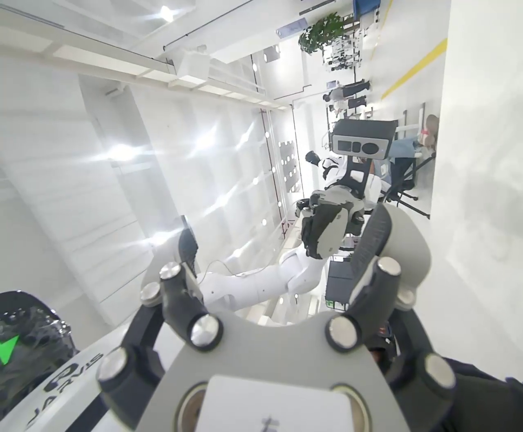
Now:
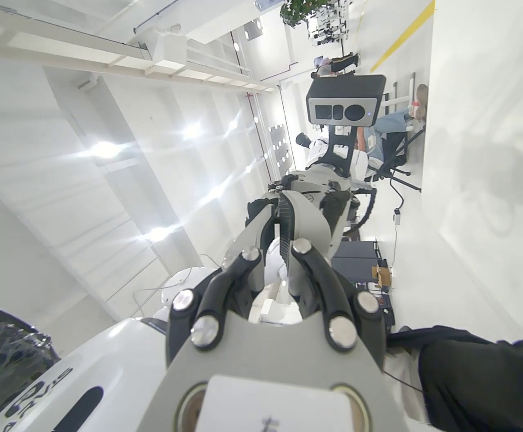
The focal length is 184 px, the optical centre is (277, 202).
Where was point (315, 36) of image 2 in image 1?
[330, 62]
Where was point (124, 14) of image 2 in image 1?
[155, 32]
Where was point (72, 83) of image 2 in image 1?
[100, 89]
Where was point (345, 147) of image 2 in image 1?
[361, 173]
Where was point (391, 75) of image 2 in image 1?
[401, 103]
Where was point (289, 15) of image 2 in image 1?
[306, 43]
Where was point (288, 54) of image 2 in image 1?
[303, 77]
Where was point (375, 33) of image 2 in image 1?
[387, 64]
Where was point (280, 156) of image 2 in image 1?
[288, 170]
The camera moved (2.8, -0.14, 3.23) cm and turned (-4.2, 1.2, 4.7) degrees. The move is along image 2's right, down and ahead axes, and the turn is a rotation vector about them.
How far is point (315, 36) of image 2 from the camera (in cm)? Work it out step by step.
Match in image 1: (330, 62)
Lens distortion: small
Corrected for the turn = (330, 62) rotated by (4.2, -1.2, -4.7) degrees = (316, 36)
Shift in x = 316 - 315 = 1 px, too small to triangulate
Depth ≈ 531.7 cm
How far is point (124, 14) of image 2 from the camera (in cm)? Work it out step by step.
Match in image 1: (155, 32)
Lens distortion: small
Corrected for the turn = (155, 32) rotated by (4.2, -1.2, -4.7) degrees = (125, 14)
Shift in x = 125 - 124 = 1 px, too small to triangulate
Depth ≈ 394.2 cm
